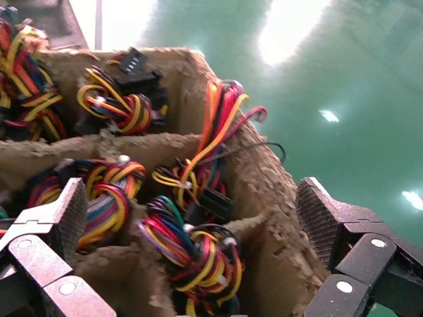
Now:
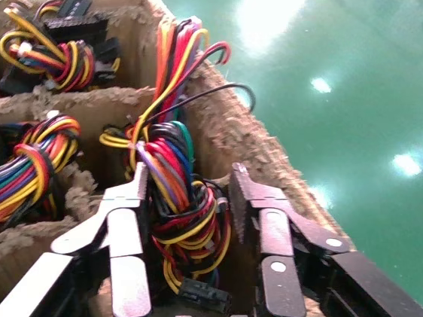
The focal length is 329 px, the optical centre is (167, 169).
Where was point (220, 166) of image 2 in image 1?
[251, 206]
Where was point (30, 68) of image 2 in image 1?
[100, 115]
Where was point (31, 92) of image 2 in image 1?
[99, 134]
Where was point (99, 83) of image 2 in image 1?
[152, 127]
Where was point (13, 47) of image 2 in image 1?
[89, 98]
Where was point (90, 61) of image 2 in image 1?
[148, 111]
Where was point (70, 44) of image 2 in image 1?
[134, 97]
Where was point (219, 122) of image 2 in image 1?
[254, 169]
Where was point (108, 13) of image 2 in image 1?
[159, 66]
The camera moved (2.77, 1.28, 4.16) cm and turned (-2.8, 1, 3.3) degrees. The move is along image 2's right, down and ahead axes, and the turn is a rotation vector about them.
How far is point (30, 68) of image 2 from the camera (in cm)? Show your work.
Same point in image 1: (100, 115)
Lens distortion: small
Without the rotation = (100, 115) rotated by (2.8, -1, -3.3) degrees = (90, 102)
Disparity in x = 90 − 30 = 60 px
Pixels from centre = 90 − 167 = -77 px
Depth = (focal length × move right − pixels from centre × move ahead) / disparity = (329 × 2.77 − (-77) × 4.16) / 60 = (911.33 − (-320.32)) / 60 = 1231.65 / 60 = 20.5 cm
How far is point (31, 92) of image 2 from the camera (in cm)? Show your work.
Same point in image 1: (99, 134)
Lens distortion: small
Without the rotation = (99, 134) rotated by (2.8, -1, -3.3) degrees = (90, 122)
Disparity in x = 90 − 31 = 59 px
Pixels from centre = 90 − 167 = -77 px
Depth = (focal length × move right − pixels from centre × move ahead) / disparity = (329 × 2.77 − (-77) × 4.16) / 59 = (911.33 − (-320.32)) / 59 = 1231.65 / 59 = 20.9 cm
